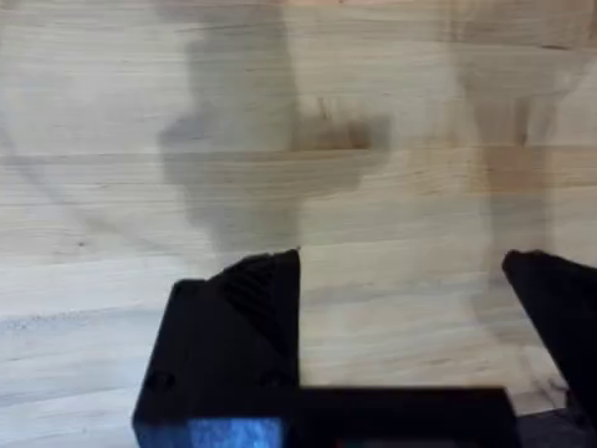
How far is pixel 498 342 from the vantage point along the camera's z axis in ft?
1.762

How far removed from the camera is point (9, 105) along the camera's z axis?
0.333 m

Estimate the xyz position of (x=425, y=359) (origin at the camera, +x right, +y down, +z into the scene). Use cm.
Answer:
(14.7, 15.5, 51.9)

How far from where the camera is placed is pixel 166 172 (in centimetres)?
37.6

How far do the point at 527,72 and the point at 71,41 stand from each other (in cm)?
38.8

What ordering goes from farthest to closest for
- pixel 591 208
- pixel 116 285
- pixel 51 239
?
1. pixel 591 208
2. pixel 116 285
3. pixel 51 239

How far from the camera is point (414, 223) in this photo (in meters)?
0.451

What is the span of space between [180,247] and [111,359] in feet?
0.427

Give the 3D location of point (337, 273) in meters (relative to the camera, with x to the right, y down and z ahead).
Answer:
(0.039, 0.049, 0.451)

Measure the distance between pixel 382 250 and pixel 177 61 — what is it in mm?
255

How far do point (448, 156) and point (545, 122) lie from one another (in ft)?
0.348

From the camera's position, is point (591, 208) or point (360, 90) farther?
point (591, 208)

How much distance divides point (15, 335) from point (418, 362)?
40.9cm

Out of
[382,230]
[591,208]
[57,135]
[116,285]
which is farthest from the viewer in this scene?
[591,208]

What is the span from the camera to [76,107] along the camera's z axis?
34.3cm

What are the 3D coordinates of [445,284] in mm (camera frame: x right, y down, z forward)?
(159, 65, 487)

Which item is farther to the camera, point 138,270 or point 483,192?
point 483,192

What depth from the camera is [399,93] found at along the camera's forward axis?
1.312 ft

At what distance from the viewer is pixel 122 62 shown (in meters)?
0.340

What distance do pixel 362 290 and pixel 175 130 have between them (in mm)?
240

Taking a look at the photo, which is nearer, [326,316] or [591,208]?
[326,316]

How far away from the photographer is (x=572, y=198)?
487 mm

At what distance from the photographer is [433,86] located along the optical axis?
40.4 cm
